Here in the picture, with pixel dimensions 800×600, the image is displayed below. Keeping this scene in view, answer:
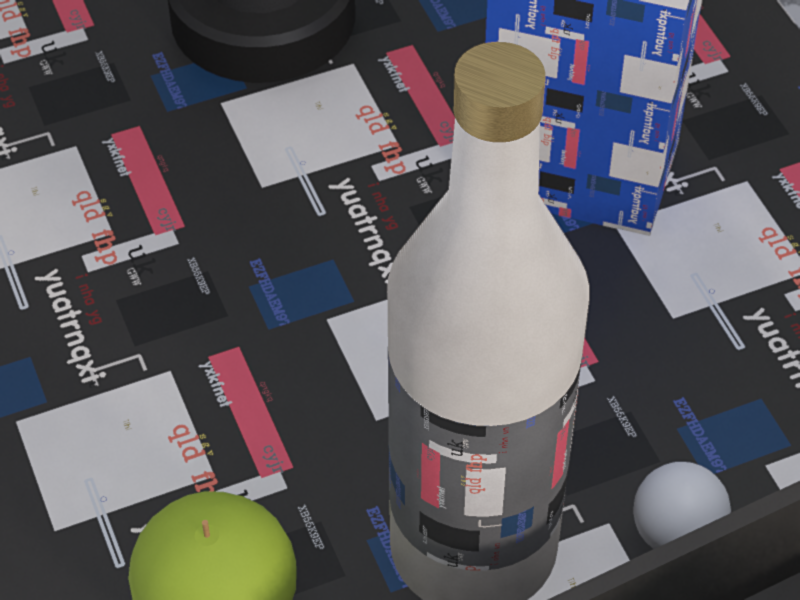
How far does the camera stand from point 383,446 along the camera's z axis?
90.8cm

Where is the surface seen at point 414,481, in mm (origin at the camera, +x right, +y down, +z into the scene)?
(6, 74, 788)

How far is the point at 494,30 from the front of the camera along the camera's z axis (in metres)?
0.91

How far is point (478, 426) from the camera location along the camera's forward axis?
736mm

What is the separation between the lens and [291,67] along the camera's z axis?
1.04 metres

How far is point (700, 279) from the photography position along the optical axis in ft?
3.18

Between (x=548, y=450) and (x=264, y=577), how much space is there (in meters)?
0.13

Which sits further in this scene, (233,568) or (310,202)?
(310,202)

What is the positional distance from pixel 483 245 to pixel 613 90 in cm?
25.3

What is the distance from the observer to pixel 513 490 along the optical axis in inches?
30.53

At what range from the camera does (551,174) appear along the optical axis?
971 mm

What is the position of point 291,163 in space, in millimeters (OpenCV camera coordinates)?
(-57, -72, 1016)

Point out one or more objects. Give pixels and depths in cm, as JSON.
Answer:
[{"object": "bottle", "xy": [484, 353], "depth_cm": 70.3}]

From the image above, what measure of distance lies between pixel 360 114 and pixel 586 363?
198 millimetres

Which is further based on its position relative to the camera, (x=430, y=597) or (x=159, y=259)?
(x=159, y=259)

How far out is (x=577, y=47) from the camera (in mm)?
897

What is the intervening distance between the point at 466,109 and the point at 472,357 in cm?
10.7

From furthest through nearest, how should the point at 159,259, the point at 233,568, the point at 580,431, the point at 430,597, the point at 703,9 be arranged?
1. the point at 703,9
2. the point at 159,259
3. the point at 580,431
4. the point at 430,597
5. the point at 233,568
